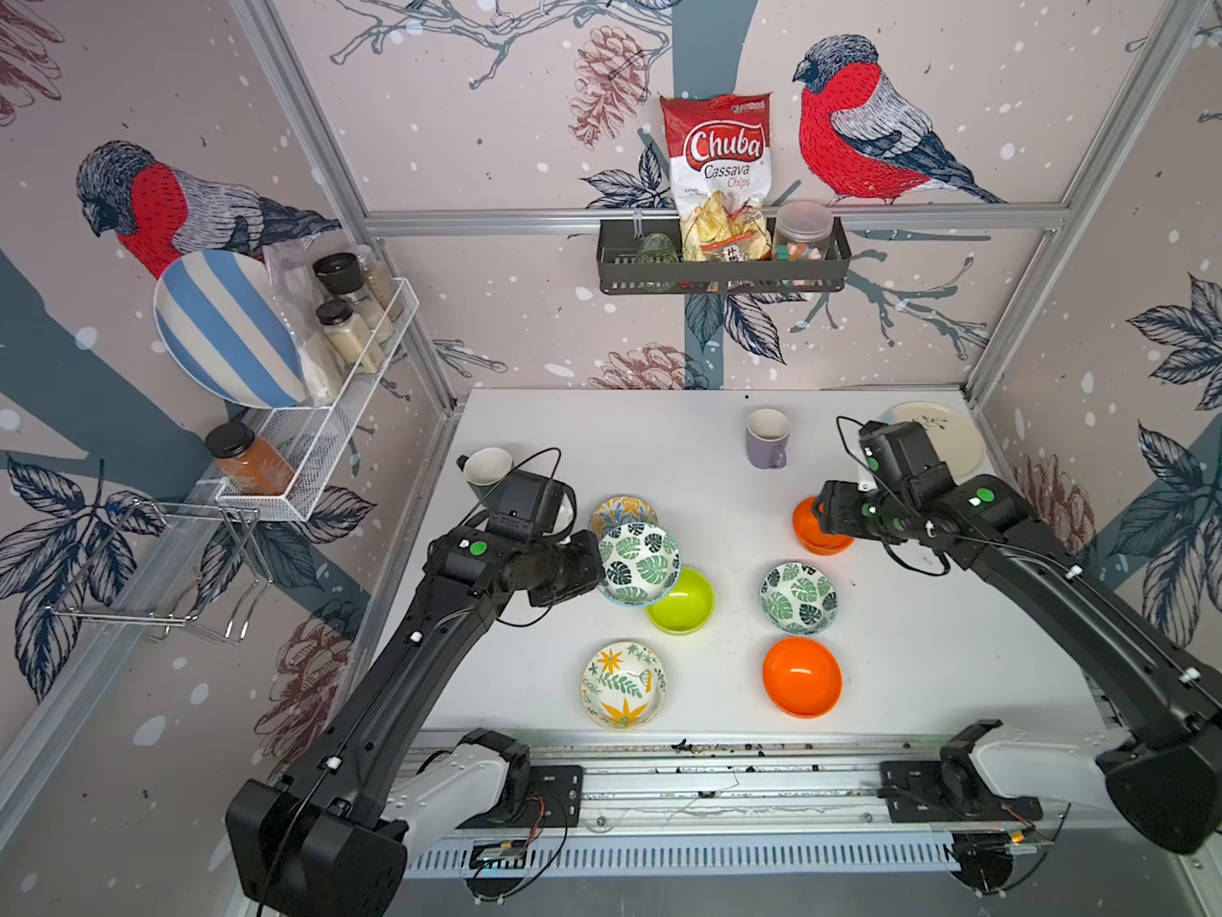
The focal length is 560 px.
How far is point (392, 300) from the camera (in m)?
0.873
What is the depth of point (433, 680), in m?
0.460
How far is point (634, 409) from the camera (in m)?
1.243
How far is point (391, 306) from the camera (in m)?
0.862
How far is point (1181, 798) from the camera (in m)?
0.396
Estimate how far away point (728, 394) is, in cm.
126.7
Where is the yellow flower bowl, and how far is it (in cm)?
(624, 685), 82.9 cm
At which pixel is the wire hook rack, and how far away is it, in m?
(91, 612), 0.530 m
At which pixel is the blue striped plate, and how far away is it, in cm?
(222, 318), 67.9 cm
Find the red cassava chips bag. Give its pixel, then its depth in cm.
(719, 147), 80.5 cm
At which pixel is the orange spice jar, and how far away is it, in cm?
(250, 464), 62.3 cm
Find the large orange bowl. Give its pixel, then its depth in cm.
(802, 675), 82.5 cm
